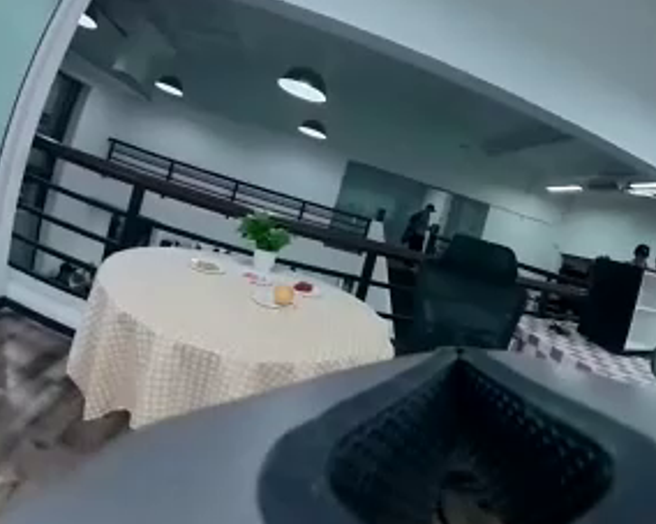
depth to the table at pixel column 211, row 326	0.98 m
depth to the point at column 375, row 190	7.06 m
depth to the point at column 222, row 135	7.16 m
